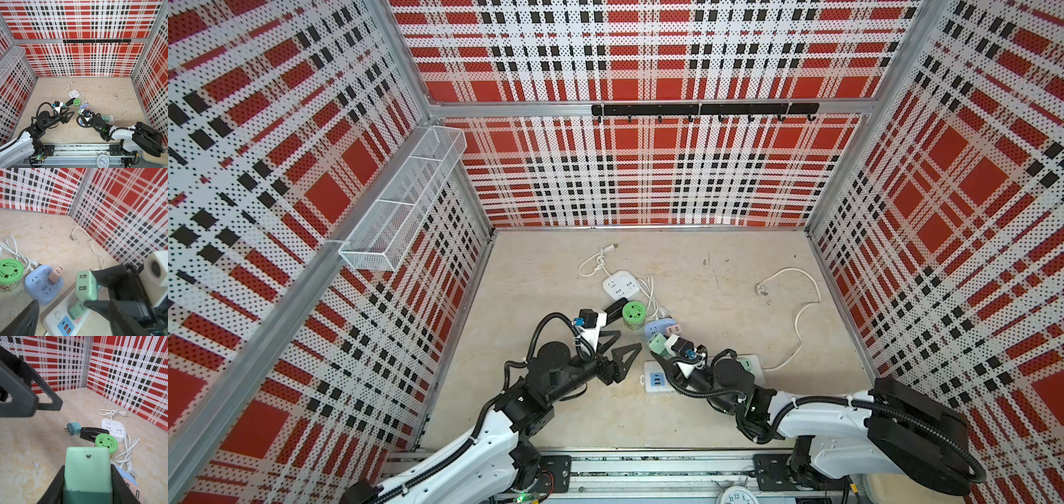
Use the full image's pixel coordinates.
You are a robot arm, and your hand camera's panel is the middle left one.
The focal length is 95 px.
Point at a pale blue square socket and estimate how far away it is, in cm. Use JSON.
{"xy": [42, 284], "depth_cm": 27.5}
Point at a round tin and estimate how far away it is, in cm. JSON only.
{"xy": [7, 269], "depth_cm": 23.7}
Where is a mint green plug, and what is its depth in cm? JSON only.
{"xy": [86, 285], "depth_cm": 14.3}
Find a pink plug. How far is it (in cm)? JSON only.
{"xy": [56, 275], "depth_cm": 26.5}
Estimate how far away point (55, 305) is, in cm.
28.2
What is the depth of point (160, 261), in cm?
10.8
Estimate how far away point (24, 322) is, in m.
0.07
